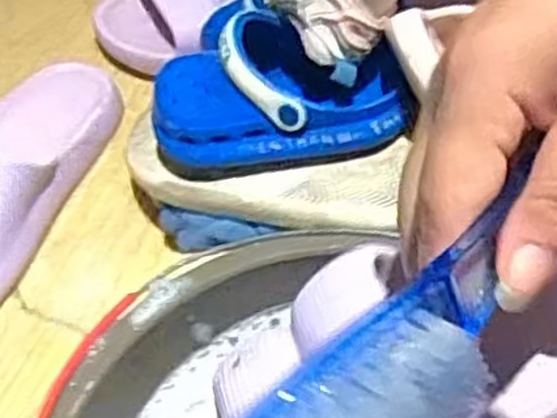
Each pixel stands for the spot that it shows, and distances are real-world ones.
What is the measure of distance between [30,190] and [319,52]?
0.235 m

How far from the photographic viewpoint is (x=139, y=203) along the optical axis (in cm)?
62.6

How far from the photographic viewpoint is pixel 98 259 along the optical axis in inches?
23.58

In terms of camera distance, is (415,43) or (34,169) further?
(34,169)

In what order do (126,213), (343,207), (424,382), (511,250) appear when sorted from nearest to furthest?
1. (424,382)
2. (511,250)
3. (343,207)
4. (126,213)

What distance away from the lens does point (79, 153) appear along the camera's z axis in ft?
2.063

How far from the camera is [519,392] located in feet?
0.975

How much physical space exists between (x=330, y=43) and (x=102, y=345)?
0.225 metres

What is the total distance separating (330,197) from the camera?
491 millimetres

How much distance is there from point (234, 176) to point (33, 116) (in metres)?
0.201

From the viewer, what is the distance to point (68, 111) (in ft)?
2.117

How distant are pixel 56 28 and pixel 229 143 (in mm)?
309

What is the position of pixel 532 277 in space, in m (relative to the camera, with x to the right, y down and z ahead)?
(0.072, 0.020, 0.229)

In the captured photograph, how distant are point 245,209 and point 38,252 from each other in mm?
180

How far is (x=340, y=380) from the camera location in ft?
0.641

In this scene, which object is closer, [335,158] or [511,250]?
[511,250]

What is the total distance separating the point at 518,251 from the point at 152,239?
41.6 centimetres

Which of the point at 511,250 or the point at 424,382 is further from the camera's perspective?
the point at 511,250

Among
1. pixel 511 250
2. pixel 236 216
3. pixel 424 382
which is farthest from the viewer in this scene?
pixel 236 216

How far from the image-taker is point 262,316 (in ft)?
1.387

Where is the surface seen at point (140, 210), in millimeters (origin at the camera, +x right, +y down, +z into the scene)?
(-106, 2, 630)

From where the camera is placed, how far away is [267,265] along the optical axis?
402mm

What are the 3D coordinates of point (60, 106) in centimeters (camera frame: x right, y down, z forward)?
(-16.9, -7.9, 64.7)
